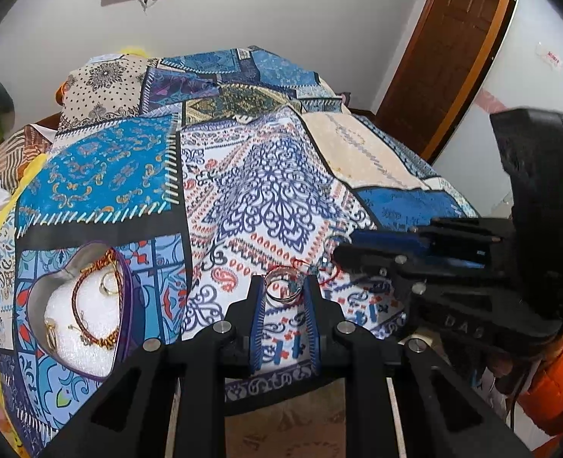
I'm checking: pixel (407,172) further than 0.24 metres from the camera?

Yes.

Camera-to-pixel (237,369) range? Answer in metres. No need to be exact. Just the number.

0.07

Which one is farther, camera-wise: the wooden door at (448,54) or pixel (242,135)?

wooden door at (448,54)

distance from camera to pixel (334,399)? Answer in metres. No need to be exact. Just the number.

0.09

